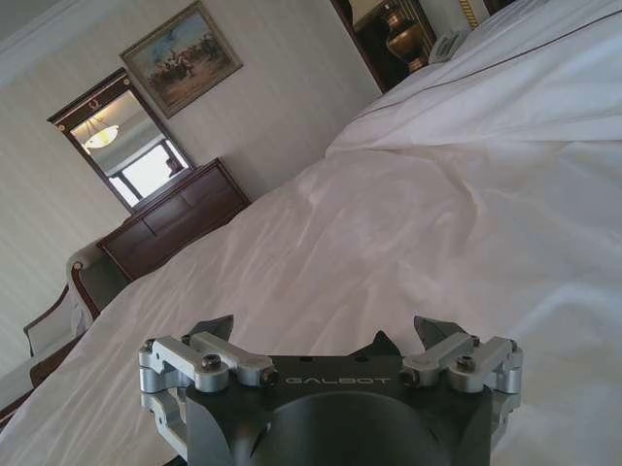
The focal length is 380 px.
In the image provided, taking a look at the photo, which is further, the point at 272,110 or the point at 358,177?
the point at 272,110

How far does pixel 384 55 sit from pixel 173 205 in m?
2.16

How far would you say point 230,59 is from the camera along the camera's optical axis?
10.437 ft

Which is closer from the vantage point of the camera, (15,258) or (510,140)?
(510,140)

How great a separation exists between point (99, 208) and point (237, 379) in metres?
3.60

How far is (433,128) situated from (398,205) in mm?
260

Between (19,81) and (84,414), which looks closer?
(84,414)

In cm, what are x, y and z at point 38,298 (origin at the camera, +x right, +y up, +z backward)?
(-235.6, -54.9, -331.6)

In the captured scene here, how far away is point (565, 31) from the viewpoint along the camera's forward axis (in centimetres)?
51.8

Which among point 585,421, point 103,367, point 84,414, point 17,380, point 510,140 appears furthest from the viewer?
point 17,380

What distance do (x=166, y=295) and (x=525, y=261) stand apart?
86.7 centimetres

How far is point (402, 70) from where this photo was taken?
3.25 meters

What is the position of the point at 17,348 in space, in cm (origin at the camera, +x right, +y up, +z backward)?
(-258.1, -100.0, -336.4)

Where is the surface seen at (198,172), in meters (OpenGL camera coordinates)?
(-0.819, 0.486, -2.891)

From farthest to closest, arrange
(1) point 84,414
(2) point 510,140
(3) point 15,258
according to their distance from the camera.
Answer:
(3) point 15,258 > (1) point 84,414 > (2) point 510,140

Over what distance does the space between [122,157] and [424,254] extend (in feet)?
10.85

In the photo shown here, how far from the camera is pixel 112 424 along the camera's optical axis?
1.701ft

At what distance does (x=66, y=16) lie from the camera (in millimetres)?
2915

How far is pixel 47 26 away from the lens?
290.5 cm

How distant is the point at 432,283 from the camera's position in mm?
370

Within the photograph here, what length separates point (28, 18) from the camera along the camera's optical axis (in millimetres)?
2771

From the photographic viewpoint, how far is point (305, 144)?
3.44 meters

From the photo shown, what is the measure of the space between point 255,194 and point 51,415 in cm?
283.1
